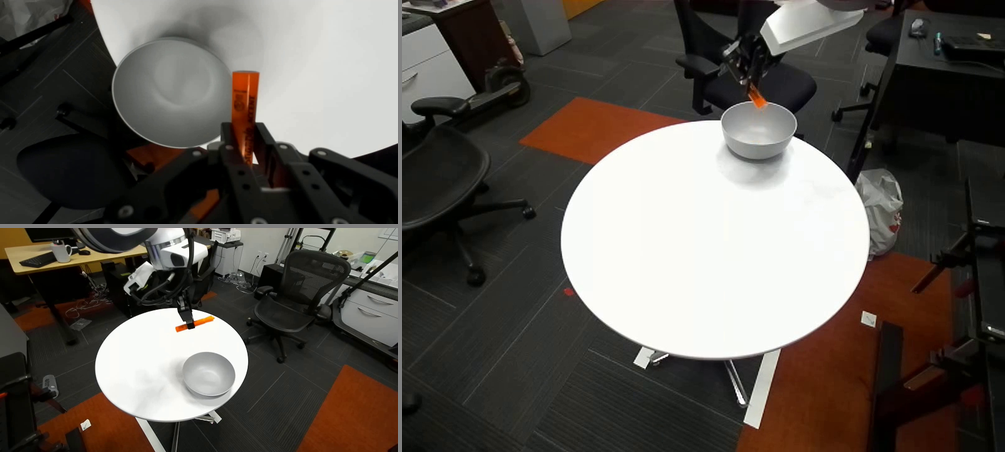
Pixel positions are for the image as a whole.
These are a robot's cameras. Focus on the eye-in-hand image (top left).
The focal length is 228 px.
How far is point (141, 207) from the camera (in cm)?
8.4
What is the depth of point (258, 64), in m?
0.34
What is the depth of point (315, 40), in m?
0.31
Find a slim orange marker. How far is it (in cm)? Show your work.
Position in the image: (246, 102)
Endpoints: (231, 117), (255, 118)
Span in pixels = √((255 - 231)² + (118 - 117)²) = 24 px
True span ≈ 1.6 cm
Depth = focal length · true span / span in pixels = 228 · 1.6 / 24 = 15.2 cm
